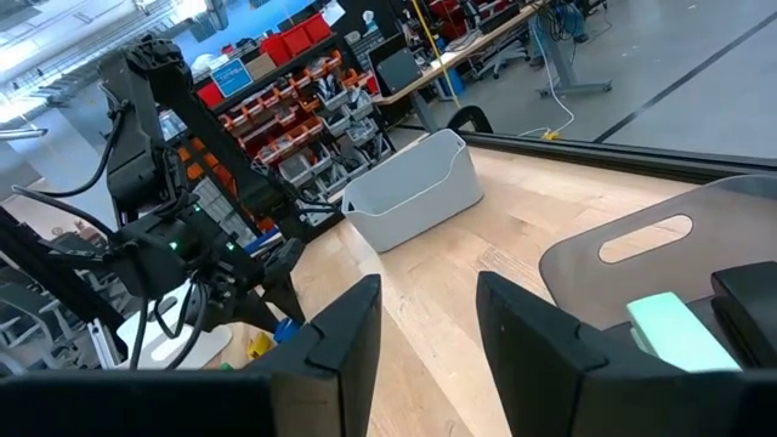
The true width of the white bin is 179 millimeters.
